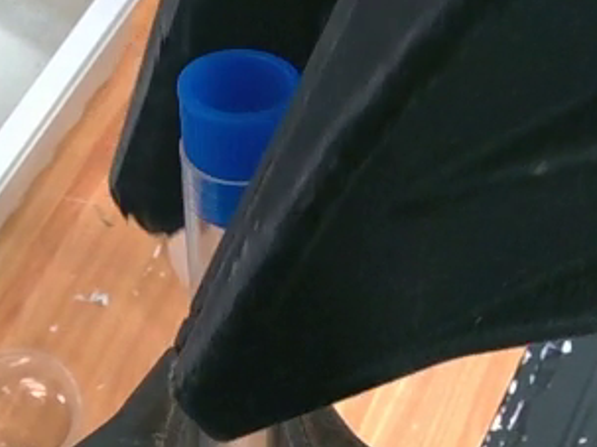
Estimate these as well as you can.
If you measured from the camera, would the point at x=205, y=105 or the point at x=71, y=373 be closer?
The point at x=205, y=105

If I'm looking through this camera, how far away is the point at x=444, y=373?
19.1 in

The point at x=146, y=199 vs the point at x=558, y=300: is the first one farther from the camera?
Yes

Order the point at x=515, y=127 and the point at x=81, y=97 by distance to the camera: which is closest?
The point at x=515, y=127

